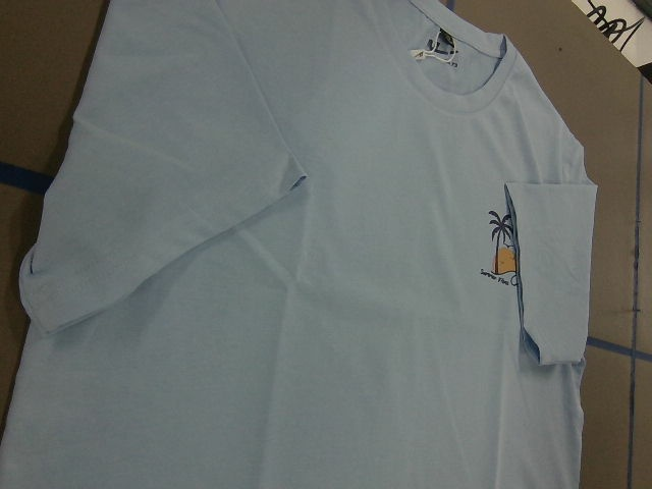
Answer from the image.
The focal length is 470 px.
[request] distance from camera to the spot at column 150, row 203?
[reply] 261mm, roughly.
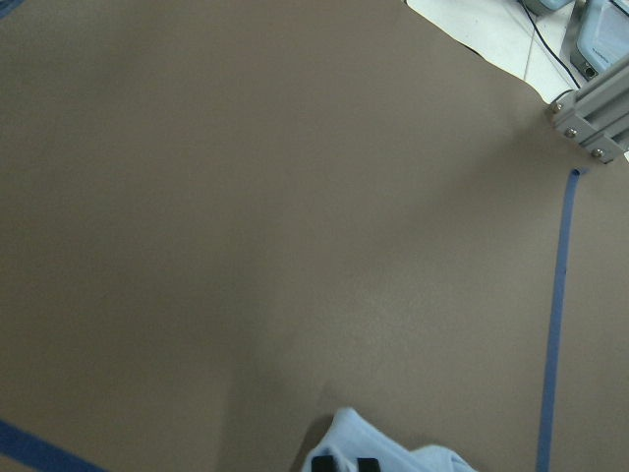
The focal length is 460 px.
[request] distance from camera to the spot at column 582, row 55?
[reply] 678mm, roughly.
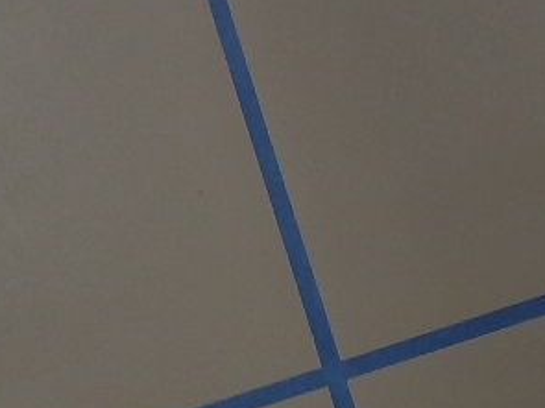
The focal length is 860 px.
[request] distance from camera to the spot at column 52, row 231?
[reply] 483mm, roughly.
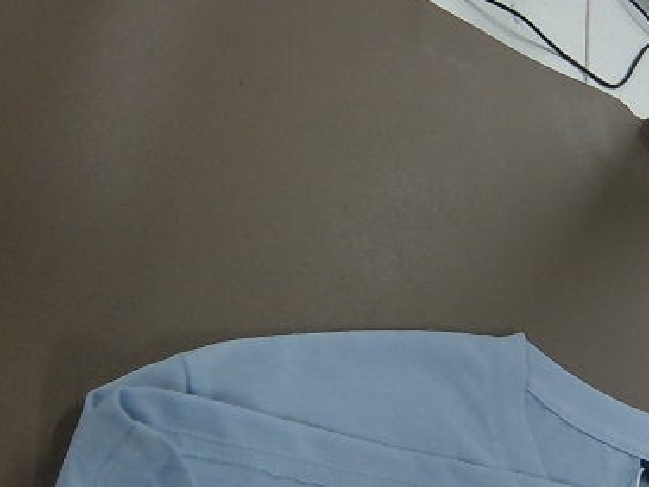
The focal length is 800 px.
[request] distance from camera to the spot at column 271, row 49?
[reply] 381mm, roughly.
